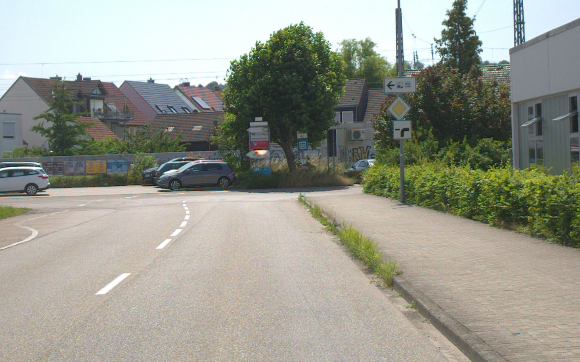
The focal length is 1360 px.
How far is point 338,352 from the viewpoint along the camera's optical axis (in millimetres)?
11109

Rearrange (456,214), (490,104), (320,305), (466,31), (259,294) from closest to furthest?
(320,305) → (259,294) → (456,214) → (490,104) → (466,31)

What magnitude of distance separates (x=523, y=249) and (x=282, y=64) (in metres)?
55.4

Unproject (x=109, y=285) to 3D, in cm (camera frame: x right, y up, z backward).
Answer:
(-230, -132, -1728)

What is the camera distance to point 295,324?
43.0ft

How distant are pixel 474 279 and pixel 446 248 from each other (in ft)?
17.5

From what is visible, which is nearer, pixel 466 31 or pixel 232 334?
pixel 232 334

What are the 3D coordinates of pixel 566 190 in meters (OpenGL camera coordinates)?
(4.25, -0.14, -20.91)

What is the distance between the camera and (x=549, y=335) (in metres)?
11.0

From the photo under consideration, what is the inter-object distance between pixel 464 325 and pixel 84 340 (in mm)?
3333

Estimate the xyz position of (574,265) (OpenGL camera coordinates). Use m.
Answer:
(3.49, -1.03, -16.68)

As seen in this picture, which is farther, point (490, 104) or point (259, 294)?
point (490, 104)

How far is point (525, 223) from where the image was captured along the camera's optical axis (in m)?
25.1

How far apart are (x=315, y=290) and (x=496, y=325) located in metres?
5.08

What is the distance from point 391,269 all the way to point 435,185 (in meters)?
21.1

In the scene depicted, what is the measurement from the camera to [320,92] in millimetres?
74118

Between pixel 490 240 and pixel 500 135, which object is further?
pixel 500 135

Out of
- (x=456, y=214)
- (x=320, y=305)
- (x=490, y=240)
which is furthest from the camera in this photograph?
(x=456, y=214)

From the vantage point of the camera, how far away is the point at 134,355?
10897 mm

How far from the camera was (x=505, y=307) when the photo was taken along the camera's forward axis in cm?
1320

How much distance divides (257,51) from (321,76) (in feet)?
12.8

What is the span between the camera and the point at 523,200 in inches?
990

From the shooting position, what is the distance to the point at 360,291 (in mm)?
16447
